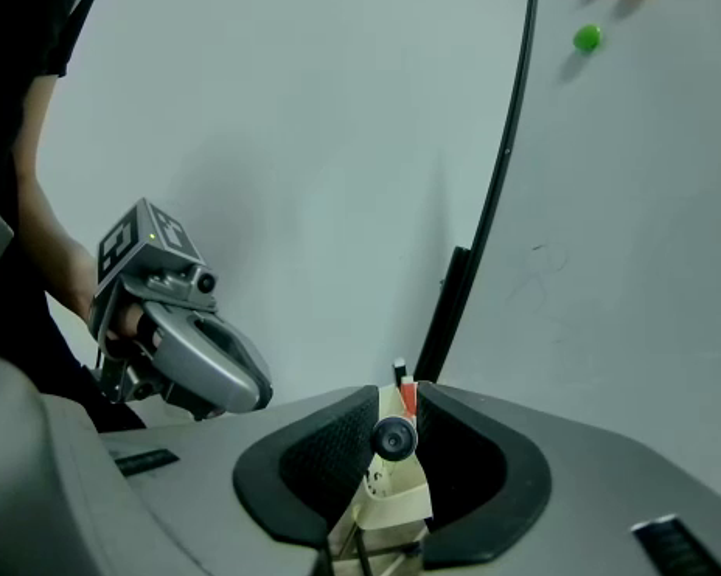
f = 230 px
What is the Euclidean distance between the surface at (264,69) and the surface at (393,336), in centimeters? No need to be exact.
Around 87cm

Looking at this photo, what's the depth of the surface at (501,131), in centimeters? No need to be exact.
Around 59cm

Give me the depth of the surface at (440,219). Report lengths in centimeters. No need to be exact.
Around 66cm

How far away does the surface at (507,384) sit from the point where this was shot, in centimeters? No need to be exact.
Around 16cm

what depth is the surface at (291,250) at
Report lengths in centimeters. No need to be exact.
Around 63cm

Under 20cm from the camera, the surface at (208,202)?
No

